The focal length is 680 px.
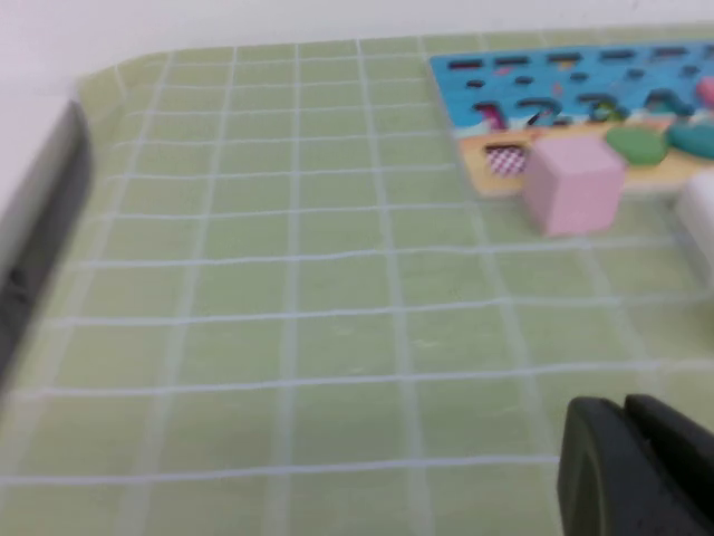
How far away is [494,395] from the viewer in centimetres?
26.7

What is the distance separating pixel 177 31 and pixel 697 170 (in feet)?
1.261

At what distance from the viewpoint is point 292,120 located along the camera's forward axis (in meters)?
0.444

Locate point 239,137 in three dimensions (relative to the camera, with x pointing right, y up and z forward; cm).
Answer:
(-7.5, 8.5, 42.5)

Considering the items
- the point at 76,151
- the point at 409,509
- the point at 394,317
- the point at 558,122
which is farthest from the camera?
the point at 76,151

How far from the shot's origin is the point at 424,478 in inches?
9.38

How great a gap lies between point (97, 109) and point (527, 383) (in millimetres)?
399

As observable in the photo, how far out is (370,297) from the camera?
31.0 cm

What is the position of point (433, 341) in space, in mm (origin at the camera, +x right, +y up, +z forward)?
(32, -29, 289)

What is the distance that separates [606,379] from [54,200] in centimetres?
38.8

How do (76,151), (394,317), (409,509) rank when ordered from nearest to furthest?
(409,509), (394,317), (76,151)

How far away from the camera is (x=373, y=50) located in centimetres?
53.1

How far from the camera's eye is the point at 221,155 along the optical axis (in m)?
0.407

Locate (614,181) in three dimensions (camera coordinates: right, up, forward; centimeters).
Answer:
(12.2, 4.4, 32.7)

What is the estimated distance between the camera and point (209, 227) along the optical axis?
0.351 meters

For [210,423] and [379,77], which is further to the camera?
[379,77]

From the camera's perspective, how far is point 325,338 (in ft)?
0.948

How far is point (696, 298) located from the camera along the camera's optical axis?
30.9 cm

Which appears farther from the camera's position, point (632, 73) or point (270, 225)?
point (632, 73)

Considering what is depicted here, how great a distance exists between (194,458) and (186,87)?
31.6 centimetres

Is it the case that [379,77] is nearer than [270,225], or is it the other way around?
[270,225]

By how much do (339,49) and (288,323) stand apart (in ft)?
1.012

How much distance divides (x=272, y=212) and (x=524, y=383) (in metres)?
0.163
